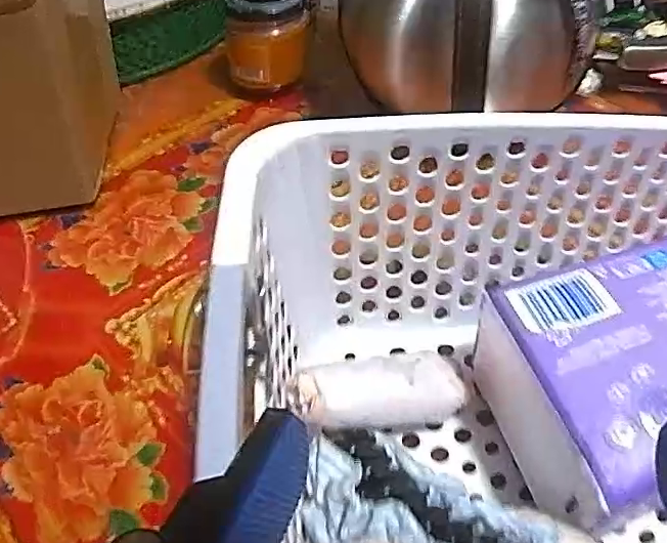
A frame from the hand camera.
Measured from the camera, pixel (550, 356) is 21 centimetres away.
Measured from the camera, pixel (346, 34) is 37 centimetres away.
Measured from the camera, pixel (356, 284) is 28 centimetres away.
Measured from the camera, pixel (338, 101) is 45 centimetres away.
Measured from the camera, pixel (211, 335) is 17 centimetres away.
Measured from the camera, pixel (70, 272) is 35 centimetres away.
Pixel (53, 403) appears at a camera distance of 29 centimetres.
